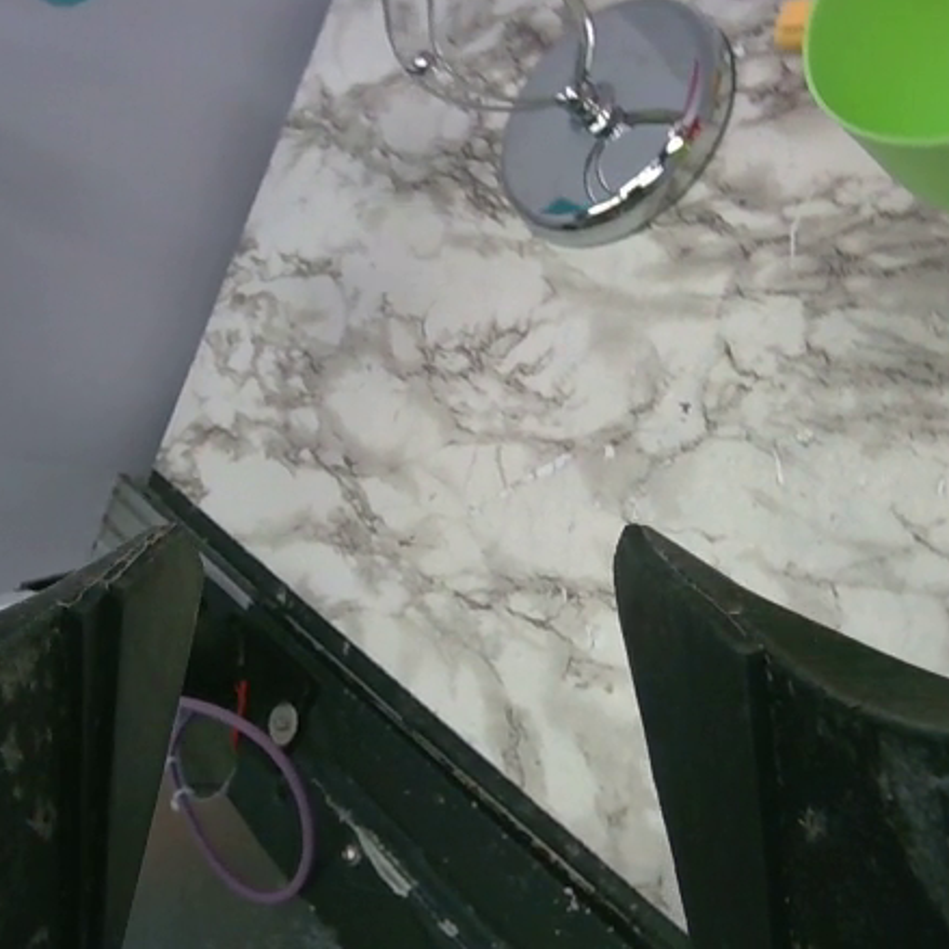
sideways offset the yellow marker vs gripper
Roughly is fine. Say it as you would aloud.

right: eighteen centimetres

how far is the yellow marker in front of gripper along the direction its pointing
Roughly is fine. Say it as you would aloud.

thirty-three centimetres

